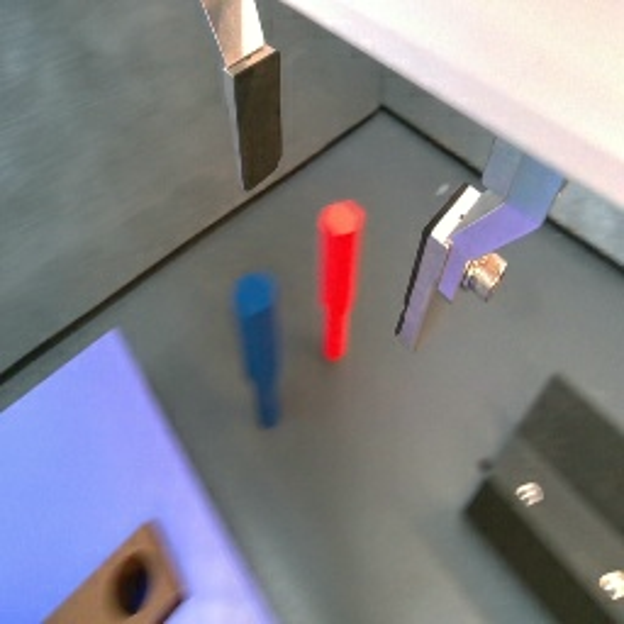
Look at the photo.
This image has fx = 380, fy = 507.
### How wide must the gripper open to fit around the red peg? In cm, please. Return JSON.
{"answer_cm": 2.3}

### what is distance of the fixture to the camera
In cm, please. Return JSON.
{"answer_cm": 23.5}

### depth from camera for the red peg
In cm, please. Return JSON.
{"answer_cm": 23.4}

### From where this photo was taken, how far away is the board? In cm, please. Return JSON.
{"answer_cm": 18.4}

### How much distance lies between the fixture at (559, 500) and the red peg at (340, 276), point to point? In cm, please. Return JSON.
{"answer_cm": 17.2}

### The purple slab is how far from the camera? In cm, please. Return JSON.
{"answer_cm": 19.7}

